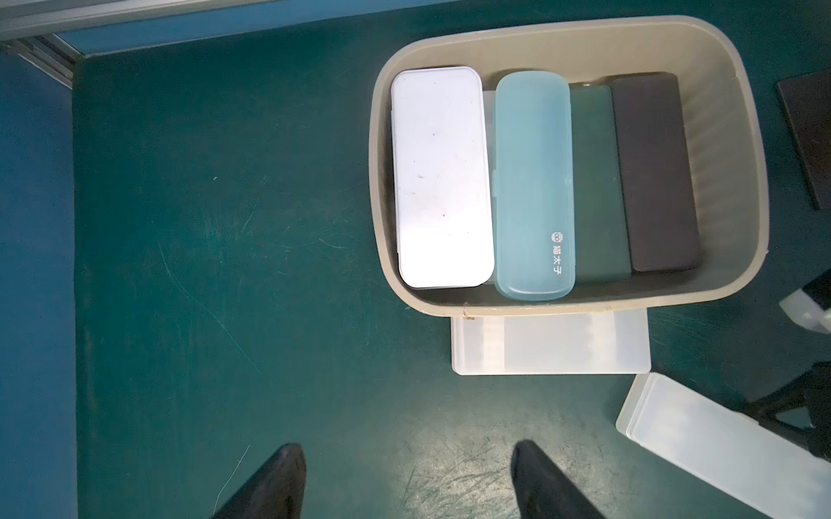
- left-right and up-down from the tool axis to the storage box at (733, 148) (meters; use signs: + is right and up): (0.30, 0.06)
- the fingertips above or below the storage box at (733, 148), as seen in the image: below
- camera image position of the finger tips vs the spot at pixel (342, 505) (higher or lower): higher
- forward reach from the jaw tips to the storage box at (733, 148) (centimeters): 23
